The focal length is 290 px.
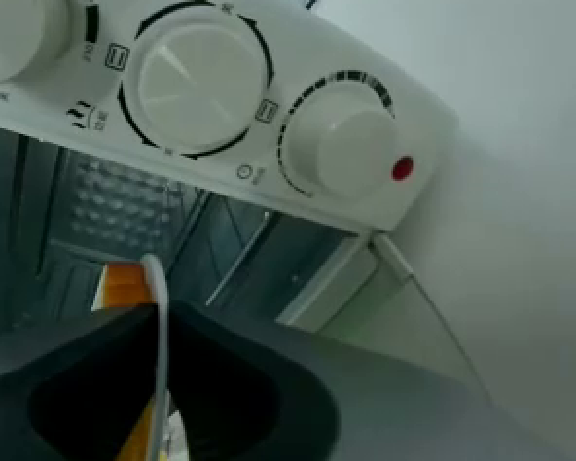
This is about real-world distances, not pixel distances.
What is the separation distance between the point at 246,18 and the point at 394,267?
0.14 meters

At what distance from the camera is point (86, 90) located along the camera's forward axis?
0.228 ft

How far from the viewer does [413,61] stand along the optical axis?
0.663ft

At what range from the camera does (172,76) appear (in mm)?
72

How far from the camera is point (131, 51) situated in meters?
0.07

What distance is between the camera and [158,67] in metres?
0.07

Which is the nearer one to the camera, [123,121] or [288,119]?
[123,121]

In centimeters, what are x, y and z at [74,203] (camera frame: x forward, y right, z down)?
(34.4, -29.7, -2.7)

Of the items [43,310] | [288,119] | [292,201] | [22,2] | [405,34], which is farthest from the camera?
[43,310]

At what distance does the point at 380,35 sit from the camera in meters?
0.23

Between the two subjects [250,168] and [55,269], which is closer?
[250,168]

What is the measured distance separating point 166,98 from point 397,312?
0.17m

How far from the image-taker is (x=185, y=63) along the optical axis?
0.07m

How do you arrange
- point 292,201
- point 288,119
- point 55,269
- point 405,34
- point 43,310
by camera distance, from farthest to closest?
point 55,269, point 43,310, point 405,34, point 292,201, point 288,119

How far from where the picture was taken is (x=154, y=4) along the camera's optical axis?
6.4 cm

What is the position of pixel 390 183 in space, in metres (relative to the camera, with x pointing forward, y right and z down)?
(0.152, 0.050, -0.021)

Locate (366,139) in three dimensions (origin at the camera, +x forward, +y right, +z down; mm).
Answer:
(108, 29, -31)

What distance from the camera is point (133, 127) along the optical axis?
84 mm

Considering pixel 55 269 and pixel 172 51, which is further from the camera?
pixel 55 269

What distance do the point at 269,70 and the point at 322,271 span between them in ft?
0.44

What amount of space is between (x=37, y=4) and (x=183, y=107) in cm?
5.1

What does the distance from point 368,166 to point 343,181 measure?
1.1 cm

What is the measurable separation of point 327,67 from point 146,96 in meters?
0.07
